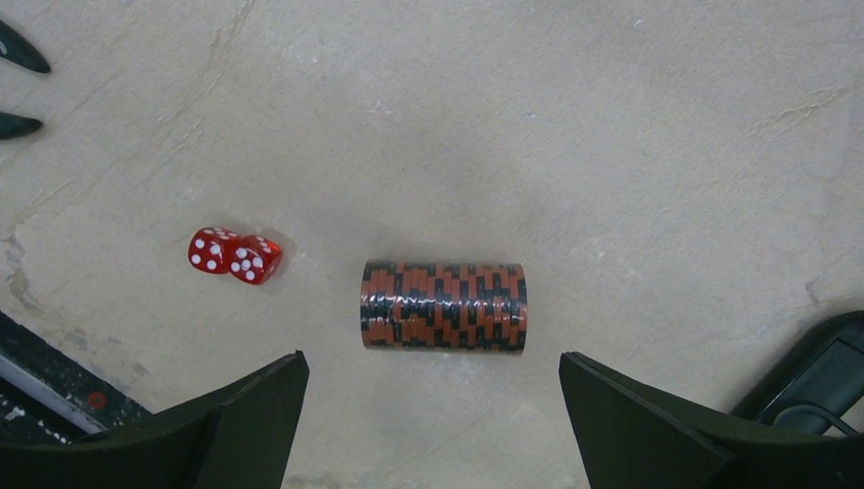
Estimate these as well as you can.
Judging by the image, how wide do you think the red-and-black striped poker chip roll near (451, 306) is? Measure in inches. roughly 1.4 inches
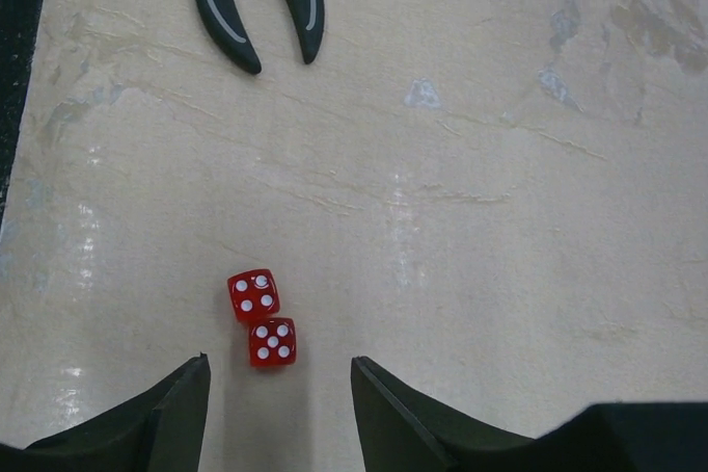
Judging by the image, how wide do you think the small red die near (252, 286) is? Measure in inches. roughly 0.7 inches
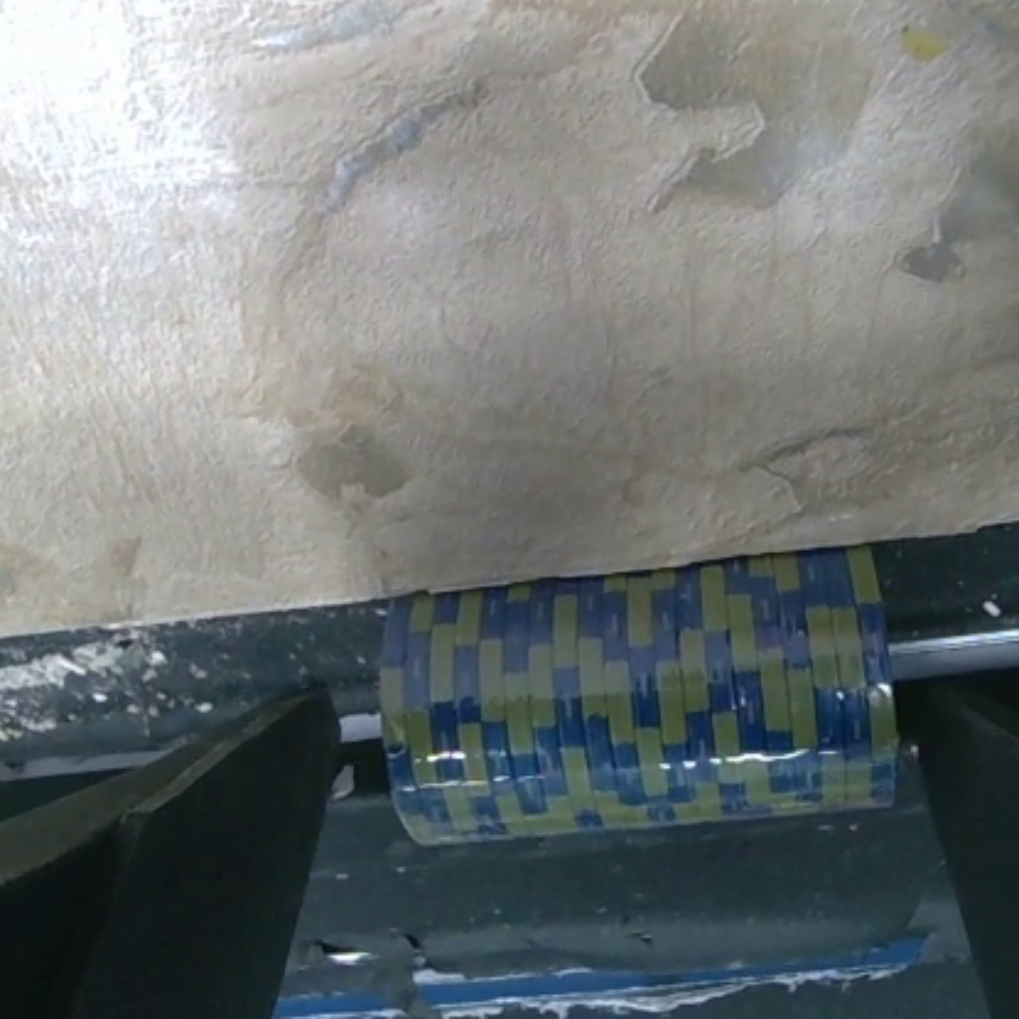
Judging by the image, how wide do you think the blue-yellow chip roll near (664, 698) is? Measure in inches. roughly 1.3 inches
